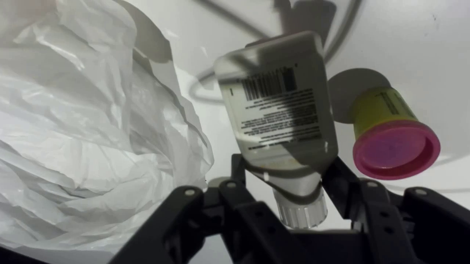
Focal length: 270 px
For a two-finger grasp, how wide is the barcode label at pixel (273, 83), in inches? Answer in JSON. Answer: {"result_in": 0.5}
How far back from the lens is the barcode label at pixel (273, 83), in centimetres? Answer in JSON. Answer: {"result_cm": 14.5}
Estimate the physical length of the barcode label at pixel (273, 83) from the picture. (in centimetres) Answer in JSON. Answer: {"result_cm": 2.8}
